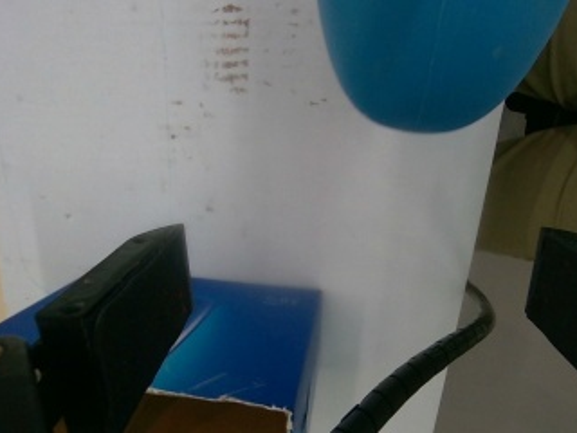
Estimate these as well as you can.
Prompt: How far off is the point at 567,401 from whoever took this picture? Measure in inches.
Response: 37

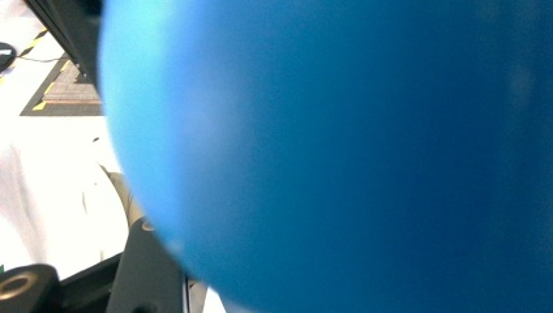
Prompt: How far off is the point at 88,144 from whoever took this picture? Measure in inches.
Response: 48

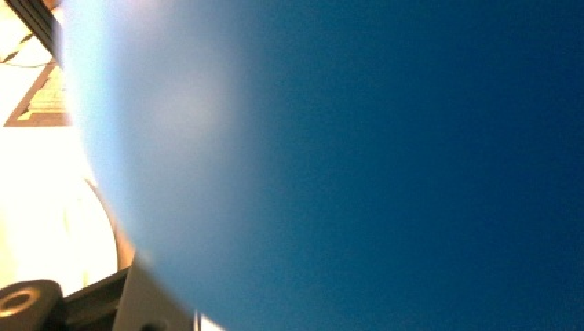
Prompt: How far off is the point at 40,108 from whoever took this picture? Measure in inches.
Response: 56

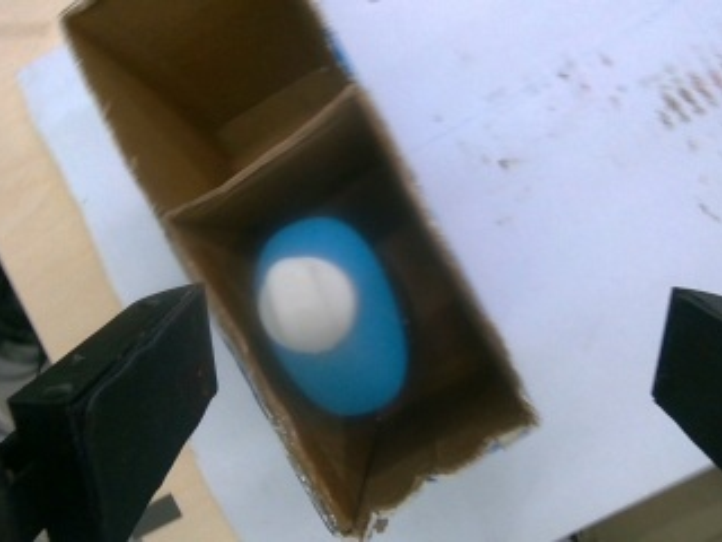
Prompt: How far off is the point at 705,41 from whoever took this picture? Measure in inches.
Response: 13

